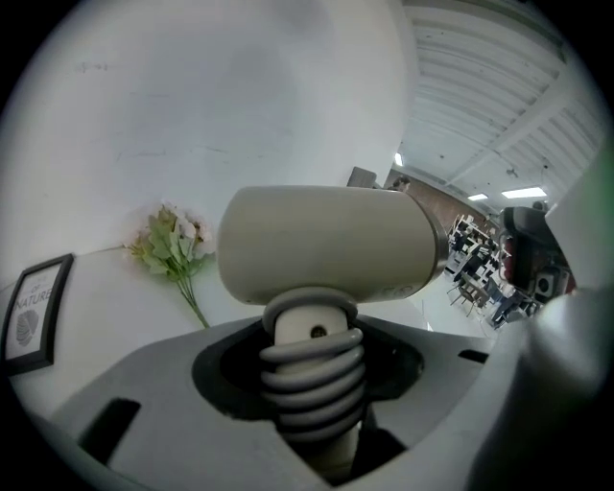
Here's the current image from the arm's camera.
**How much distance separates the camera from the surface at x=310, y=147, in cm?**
43.8 centimeters

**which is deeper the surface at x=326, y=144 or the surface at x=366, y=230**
the surface at x=326, y=144

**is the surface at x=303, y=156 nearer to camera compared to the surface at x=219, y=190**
no

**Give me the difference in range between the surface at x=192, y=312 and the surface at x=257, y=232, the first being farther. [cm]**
7.8 centimeters

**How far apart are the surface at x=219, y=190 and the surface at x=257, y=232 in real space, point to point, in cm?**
30.8 centimeters

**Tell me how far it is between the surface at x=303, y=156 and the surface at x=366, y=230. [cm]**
46.4 centimeters

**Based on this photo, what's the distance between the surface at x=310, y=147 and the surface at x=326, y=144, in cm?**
9.6 centimeters

